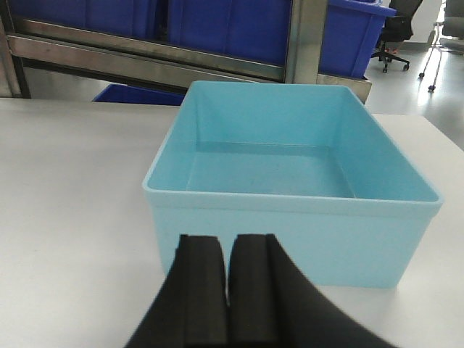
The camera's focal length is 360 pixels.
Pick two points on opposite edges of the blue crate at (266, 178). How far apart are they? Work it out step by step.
Actual size ≈ 24.1 cm
Edges: (150, 168), (439, 195)
Apparent size = √((439 - 150)² + (195 - 168)²) = 290 px
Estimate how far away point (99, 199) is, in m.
0.467
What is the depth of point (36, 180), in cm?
49.7
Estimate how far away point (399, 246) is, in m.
0.316
